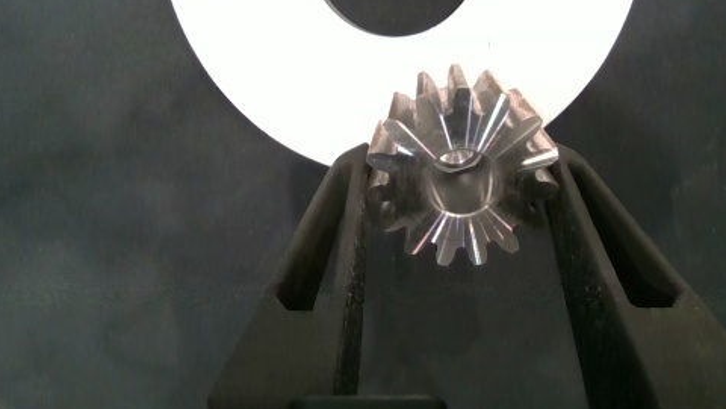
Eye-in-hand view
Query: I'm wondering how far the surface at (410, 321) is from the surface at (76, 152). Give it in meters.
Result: 0.136m
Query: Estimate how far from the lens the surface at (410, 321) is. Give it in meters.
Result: 0.185m
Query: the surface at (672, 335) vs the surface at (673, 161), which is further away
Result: the surface at (673, 161)
